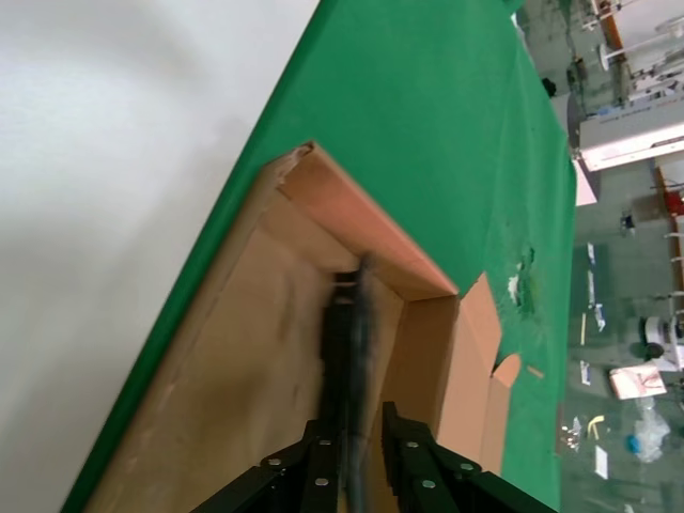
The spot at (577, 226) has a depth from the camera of 352 cm.
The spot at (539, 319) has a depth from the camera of 59 cm.
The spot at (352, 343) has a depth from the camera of 28 cm.
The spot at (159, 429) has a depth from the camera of 20 cm.
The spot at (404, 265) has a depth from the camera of 32 cm.
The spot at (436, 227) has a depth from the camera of 42 cm.
